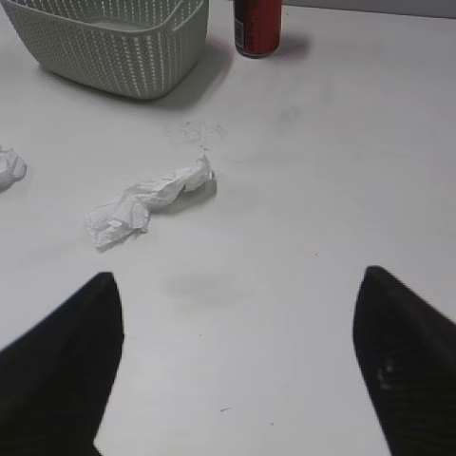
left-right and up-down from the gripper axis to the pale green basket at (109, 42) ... Left: 11.7cm; up: 3.4cm.
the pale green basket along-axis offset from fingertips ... 37.6cm.
